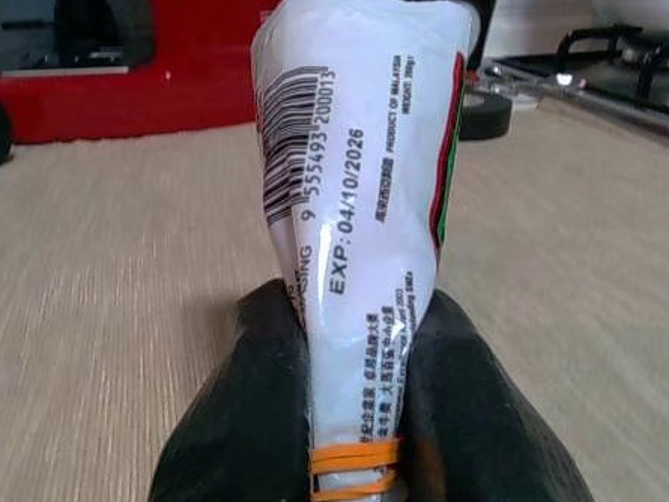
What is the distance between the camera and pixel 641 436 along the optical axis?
14.5cm

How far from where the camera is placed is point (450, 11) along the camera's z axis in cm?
10.2

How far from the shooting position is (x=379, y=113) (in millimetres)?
92

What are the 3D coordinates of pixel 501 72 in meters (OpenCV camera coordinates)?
(0.133, -0.142, 0.500)

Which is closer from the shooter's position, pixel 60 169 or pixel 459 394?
pixel 459 394

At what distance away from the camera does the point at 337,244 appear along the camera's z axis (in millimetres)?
82

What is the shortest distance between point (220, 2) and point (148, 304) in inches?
9.78

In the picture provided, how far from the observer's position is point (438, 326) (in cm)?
7.9

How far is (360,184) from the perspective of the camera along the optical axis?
87mm

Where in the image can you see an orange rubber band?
(354, 463)

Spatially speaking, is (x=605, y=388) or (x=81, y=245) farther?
(x=81, y=245)

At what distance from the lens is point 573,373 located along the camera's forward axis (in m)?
0.165

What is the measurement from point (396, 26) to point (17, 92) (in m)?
0.334

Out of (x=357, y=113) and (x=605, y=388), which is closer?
(x=357, y=113)

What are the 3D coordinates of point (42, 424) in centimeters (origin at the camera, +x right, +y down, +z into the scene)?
(-7.0, 4.1, 14.2)

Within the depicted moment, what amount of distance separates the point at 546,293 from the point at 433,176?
125 millimetres

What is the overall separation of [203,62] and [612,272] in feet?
0.894

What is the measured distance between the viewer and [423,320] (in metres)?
0.082
